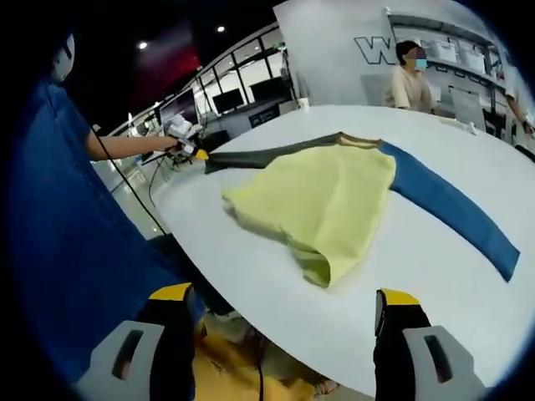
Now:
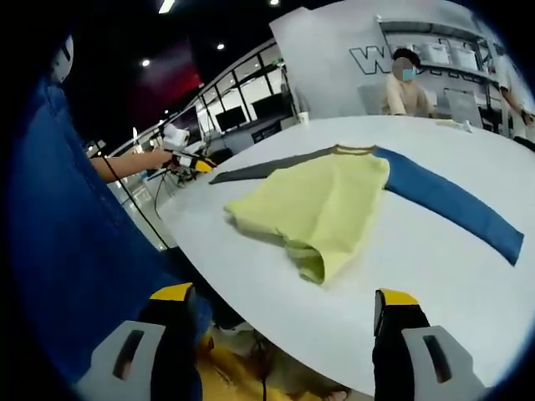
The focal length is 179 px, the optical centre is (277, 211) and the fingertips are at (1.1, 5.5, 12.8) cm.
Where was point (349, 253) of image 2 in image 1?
[355, 258]
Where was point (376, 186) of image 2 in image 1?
[382, 185]
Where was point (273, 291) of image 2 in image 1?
[277, 292]
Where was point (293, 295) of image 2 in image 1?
[297, 298]
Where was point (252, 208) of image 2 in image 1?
[252, 200]
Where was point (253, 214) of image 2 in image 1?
[254, 207]
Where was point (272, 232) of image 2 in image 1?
[274, 229]
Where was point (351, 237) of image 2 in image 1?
[356, 241]
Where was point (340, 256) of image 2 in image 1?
[346, 261]
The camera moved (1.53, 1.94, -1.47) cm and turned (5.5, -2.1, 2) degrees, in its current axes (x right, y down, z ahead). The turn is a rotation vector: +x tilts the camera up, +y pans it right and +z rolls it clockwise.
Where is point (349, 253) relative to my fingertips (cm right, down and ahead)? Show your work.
Same point in image 1: (355, 258)
Lens distortion: small
Without the rotation = (355, 258) rotated by (-5.5, 2.1, -2) degrees = (367, 275)
Parallax in y = 275 − 253 = 22 px
Pixels from centre = 275 − 211 = 64 px
Depth = (focal length × move down − pixels from centre × move ahead) / parallax = (179 × 1.94 − 64 × (-1.47)) / 22 = (347.26 − (-94.08)) / 22 = 441.34 / 22 = 20.1 cm
Right of the camera ≈ 8.7 cm
Down from the camera ≈ 5.2 cm
From the fingertips = (right, down, depth) − fingertips = (8.7, 5.2, 20.1) − (1.1, 5.5, 12.8) = (7.6, -0.3, 7.3) cm
Would the fingertips close on that exact spot? no
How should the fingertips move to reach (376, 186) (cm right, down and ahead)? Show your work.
Same point in image 1: (382, 185)
Lens distortion: too large to triangulate
Estimated depth ≈ 29.4 cm
Right of the camera ≈ 18.4 cm
Down from the camera ≈ -4.6 cm
From the fingertips = (right, down, depth) − fingertips = (18.4, -4.6, 29.4) − (1.1, 5.5, 12.8) = (17.3, -10.1, 16.6) cm
Would the fingertips close on that exact spot? no
